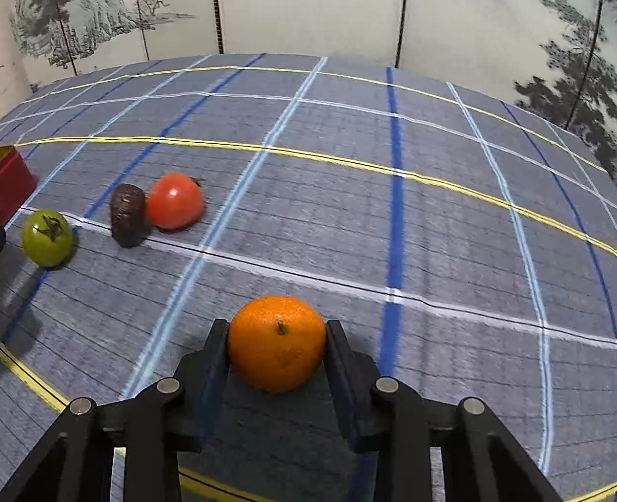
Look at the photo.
Operator: Relative to point x=465, y=338, how far back does point x=122, y=146 sit?
1. 3.1 cm
2. 5.5 cm
3. 9.7 cm
Robot: 3
Operator: Need depth of point x=397, y=168 from the camera.
1. 21.9 cm
2. 10.4 cm
Robot: 1
Operator: How far away does the small mandarin at pixel x=277, y=343 sit from the point where this was shot?
1. 74.2 cm
2. 19.2 cm
3. 37.8 cm
4. 9.8 cm
Robot: 4
Operator: Find the depth of the checked tablecloth at pixel x=424, y=213.
1. 40.6 cm
2. 18.9 cm
Robot: 2
Operator: How distant is point x=122, y=146 from the checked tablecloth at pixel x=424, y=213?
1. 26.6 cm
2. 55.3 cm
Robot: 1
Operator: How far back from the lens is point x=175, y=92?
1. 31.5 cm
2. 10.0 cm
3. 17.7 cm
Robot: 1
